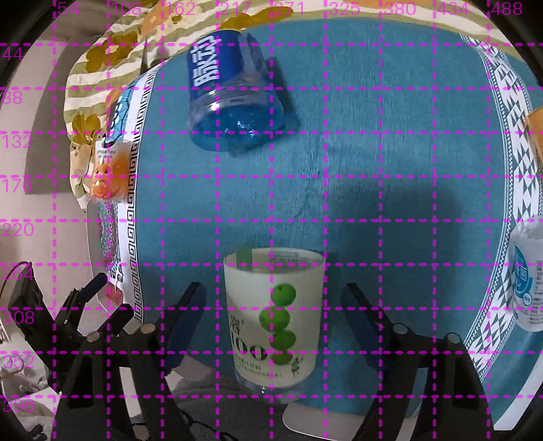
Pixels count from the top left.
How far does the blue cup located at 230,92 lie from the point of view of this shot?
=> 9.8 cm from the camera.
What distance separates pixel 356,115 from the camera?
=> Close to 12.5 cm.
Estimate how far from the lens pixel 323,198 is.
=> Maybe 14.4 cm.
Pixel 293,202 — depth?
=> Approximately 15.4 cm.
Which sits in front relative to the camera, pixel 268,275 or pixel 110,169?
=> Pixel 268,275, it seems.
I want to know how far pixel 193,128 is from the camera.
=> Maybe 11.6 cm.
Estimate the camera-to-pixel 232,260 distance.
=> Pixel 232,260 sits about 12.1 cm away.
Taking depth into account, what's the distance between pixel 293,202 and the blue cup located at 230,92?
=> Approximately 8.9 cm.
